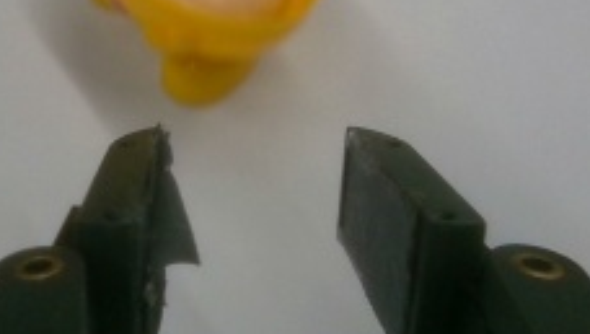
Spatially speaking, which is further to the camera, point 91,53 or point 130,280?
point 91,53

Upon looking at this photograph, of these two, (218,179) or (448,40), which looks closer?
(218,179)

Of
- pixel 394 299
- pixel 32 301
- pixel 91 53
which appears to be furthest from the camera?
pixel 91 53

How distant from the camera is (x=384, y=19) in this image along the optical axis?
0.264 meters

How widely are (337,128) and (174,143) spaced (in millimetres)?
65

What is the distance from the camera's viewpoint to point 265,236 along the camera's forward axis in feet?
0.645

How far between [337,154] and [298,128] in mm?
18

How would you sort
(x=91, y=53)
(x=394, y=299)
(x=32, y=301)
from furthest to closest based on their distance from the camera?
1. (x=91, y=53)
2. (x=394, y=299)
3. (x=32, y=301)

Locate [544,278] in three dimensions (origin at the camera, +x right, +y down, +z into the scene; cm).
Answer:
(2.9, 1.3, 7.2)

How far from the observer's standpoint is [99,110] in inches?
8.21

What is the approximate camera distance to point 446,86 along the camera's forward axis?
0.250 metres

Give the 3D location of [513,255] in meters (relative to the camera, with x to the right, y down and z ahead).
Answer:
(0.027, 0.011, 0.076)

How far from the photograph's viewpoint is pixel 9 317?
5.7cm

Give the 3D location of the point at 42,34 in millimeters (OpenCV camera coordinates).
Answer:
(-107, -56, 223)

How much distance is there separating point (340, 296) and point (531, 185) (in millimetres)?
92

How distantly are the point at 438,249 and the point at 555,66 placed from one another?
22.0 cm

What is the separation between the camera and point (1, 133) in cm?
19.7

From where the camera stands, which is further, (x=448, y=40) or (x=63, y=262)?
(x=448, y=40)

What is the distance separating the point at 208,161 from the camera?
0.206 m

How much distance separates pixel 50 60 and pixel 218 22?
3.19 inches

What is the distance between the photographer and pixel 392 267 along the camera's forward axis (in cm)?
8.5

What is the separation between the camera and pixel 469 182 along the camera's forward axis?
227 mm

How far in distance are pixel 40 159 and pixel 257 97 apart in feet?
0.288
